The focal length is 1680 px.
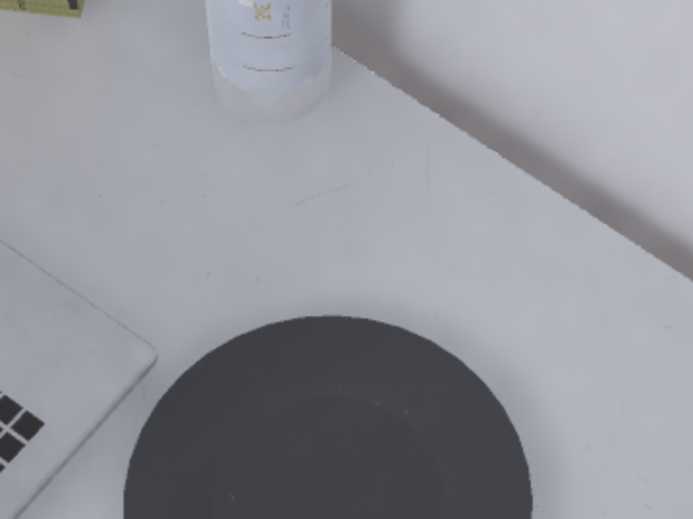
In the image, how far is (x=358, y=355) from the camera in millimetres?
1147

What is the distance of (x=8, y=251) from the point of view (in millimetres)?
1182

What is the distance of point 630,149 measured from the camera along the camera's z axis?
118.6 cm

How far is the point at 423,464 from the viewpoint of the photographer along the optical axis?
1.116 meters
